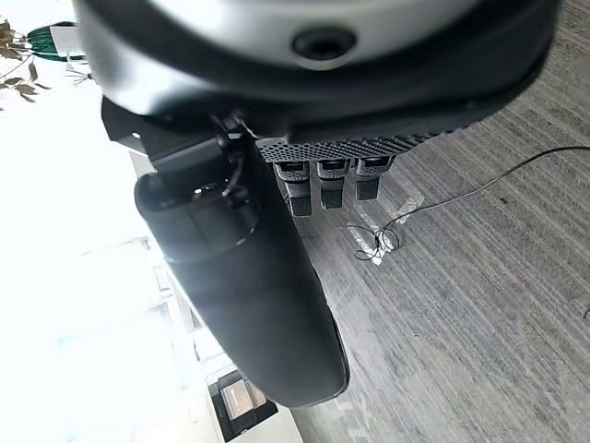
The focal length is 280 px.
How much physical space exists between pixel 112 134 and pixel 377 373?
140.0 centimetres

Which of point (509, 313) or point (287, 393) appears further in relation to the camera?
point (509, 313)

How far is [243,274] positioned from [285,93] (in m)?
0.045

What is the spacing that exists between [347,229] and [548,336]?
2.226 ft

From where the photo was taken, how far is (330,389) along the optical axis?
0.096 metres

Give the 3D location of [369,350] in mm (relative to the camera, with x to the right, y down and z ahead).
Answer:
(337, 530, 1245)

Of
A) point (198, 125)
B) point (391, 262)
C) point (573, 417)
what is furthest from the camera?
point (391, 262)

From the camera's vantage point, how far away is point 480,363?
0.765 metres

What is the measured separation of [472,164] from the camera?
64.8cm

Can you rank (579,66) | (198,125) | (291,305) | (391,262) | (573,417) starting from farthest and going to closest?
(391,262) → (573,417) → (579,66) → (291,305) → (198,125)

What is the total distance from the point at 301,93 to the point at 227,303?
0.183ft

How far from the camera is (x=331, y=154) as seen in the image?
0.110m

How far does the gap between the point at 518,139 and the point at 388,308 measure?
0.693m

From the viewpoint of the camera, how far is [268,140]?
0.289ft

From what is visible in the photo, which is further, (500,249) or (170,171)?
(500,249)

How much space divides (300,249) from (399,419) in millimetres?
1410

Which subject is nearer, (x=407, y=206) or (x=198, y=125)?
(x=198, y=125)

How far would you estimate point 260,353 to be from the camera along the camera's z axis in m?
0.085

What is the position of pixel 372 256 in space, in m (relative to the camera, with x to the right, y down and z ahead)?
(0.298, 0.092, 1.045)

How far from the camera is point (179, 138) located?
61mm

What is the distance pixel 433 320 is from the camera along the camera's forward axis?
0.872 metres

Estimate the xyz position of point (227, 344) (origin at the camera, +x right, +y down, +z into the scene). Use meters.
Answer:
(-0.020, 0.034, 0.084)

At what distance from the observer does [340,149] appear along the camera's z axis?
104 mm
